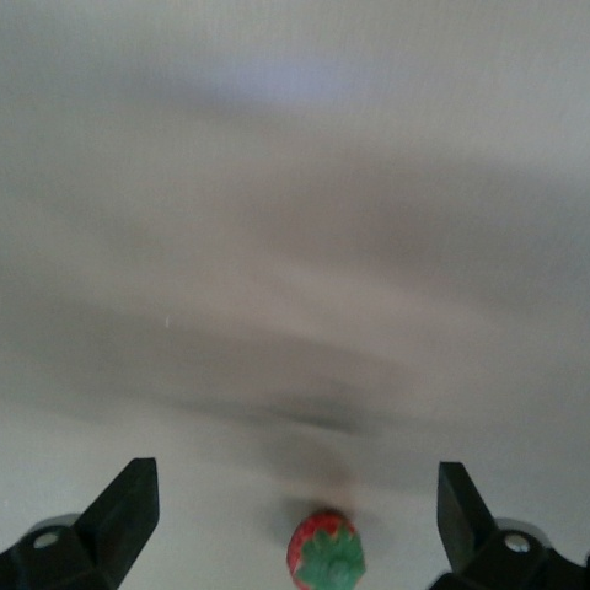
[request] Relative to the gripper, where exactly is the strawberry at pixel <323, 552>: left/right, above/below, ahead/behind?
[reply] 0.007m right, 0.043m down, 0.017m forward
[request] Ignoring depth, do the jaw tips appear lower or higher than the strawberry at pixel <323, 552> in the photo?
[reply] higher
